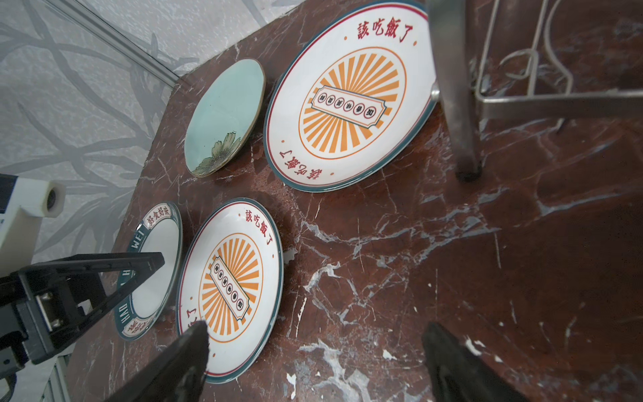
- Would panning the wrist camera slightly left bring the teal-rimmed plate located at 159,230 nearer the image centre?
- Yes
- To get rid of the part of the teal-rimmed plate located at 159,230 with a single half-width crop, which side should I cut away, left or right?
- Left
- If someone blew on the pale green plate located at 224,118 from the side facing away from the middle of the photo, which way would it drift in the image, right or left?
- Right
